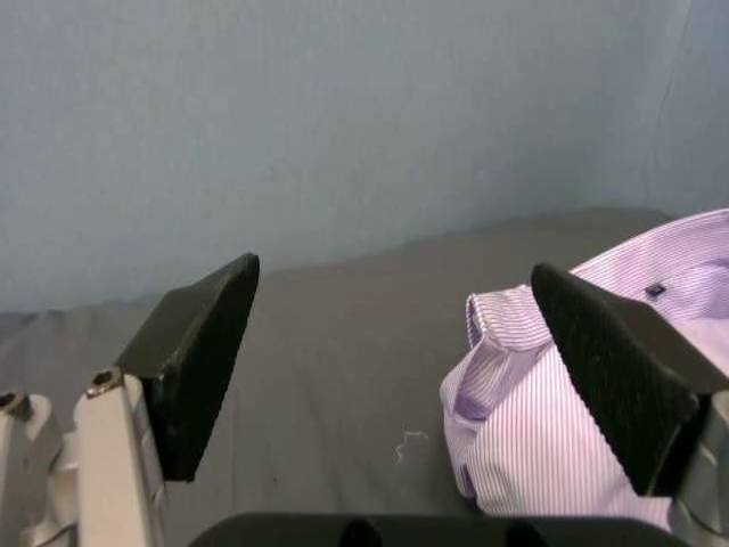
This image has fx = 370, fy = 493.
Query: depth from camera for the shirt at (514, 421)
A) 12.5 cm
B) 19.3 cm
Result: B
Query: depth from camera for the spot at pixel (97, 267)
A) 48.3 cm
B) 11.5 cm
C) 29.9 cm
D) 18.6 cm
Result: A
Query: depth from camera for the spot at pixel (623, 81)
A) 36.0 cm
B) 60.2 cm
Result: B
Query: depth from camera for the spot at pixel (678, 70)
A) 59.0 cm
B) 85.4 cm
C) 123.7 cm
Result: A
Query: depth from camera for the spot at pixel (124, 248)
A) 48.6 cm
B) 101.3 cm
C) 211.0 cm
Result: A
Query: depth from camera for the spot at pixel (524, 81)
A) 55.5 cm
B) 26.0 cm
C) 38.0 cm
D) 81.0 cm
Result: A
